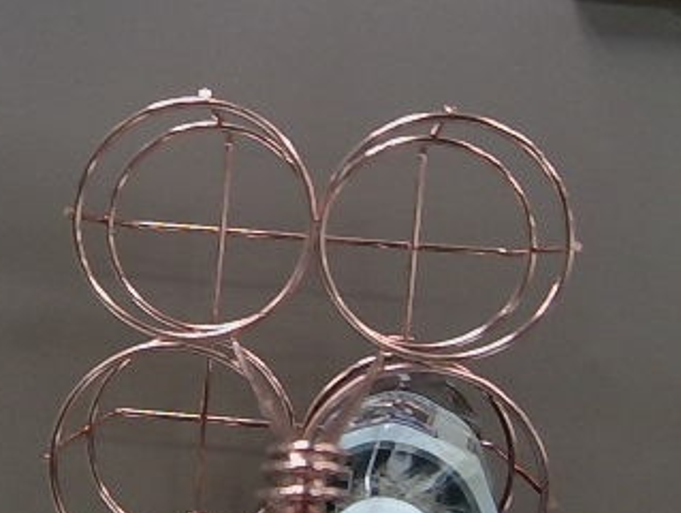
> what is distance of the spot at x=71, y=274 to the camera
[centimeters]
49.7 centimeters.
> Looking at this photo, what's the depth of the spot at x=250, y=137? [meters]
0.514 meters.
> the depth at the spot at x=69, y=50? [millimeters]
516 millimeters.
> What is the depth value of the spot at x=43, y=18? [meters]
0.518 meters.
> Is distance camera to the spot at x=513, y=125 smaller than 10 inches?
No.
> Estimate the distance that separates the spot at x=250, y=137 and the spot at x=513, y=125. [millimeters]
134 millimeters.
